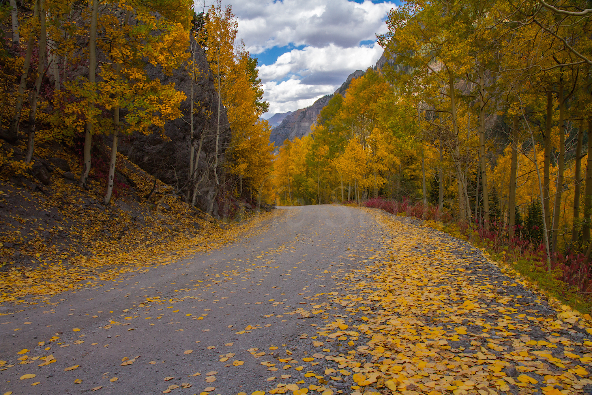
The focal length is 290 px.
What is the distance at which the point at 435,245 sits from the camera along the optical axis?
7.87 meters

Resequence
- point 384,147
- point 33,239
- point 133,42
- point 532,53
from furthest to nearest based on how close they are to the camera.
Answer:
1. point 384,147
2. point 133,42
3. point 532,53
4. point 33,239

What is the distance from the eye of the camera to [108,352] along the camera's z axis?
3.32 metres

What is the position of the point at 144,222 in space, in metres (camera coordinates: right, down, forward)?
(-5.41, 0.88, 10.21)

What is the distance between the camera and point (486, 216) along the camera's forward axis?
31.0 ft

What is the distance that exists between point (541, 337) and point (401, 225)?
9262 mm

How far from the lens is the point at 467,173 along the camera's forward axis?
14656 millimetres

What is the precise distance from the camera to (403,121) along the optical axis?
1211cm

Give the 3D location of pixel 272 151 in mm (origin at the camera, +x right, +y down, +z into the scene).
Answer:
(-1835, -3623, 22375)

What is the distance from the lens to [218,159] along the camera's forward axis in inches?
677

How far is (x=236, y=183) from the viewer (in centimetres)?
2212

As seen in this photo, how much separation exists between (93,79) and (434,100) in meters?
13.0

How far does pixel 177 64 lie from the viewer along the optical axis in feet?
35.9

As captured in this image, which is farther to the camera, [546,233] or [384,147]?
[384,147]

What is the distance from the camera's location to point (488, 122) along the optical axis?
37.7 meters

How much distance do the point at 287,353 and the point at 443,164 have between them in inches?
496

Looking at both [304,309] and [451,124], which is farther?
[451,124]

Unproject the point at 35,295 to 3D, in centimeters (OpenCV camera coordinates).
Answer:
(-464, 175, 510)

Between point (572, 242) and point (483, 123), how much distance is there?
17.5ft

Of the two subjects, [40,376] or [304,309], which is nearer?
[40,376]

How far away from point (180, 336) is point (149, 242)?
651 centimetres

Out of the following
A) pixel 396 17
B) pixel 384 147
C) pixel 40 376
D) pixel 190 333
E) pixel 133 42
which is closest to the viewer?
pixel 40 376

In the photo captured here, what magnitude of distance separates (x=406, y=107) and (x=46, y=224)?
12.6 meters
